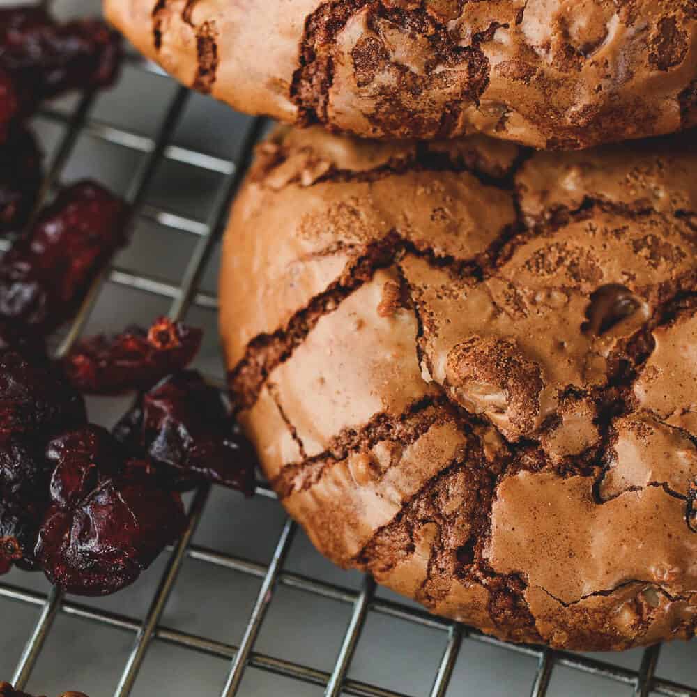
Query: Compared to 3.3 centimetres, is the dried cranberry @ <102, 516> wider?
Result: no
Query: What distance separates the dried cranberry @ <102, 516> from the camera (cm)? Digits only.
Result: 14.9
